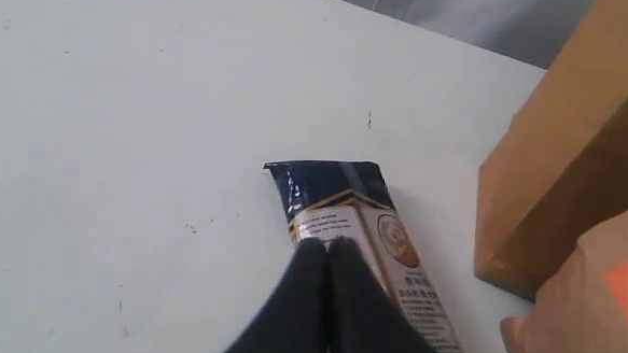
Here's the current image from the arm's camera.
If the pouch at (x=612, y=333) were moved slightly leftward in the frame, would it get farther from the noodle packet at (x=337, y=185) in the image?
no
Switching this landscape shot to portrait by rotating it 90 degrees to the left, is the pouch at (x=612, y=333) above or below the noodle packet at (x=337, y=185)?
above
